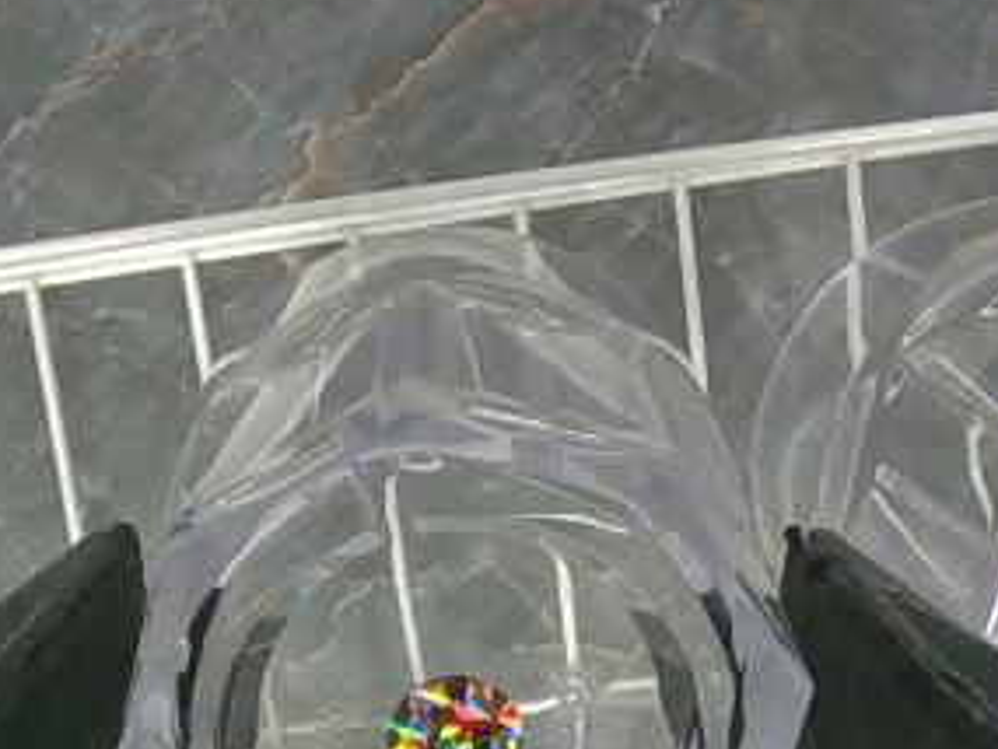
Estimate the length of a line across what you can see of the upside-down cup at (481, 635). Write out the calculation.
Actual size ≈ 6.3 cm
Edges: (151, 569), (807, 701)
Size in pixels = √((807 − 151)² + (701 − 569)²) = 669 px
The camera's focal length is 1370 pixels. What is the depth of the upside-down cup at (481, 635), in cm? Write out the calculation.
Distance from the camera = focal length × actual size ÷ size in pixels = 1370 × 6.3 ÷ 669 = 12.9 cm
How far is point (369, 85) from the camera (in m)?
0.257
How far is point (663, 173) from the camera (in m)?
0.211
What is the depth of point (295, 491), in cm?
12.9
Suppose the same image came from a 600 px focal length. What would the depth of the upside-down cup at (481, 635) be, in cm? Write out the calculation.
Distance from the camera = focal length × actual size ÷ size in pixels = 600 × 6.3 ÷ 669 = 5.7 cm
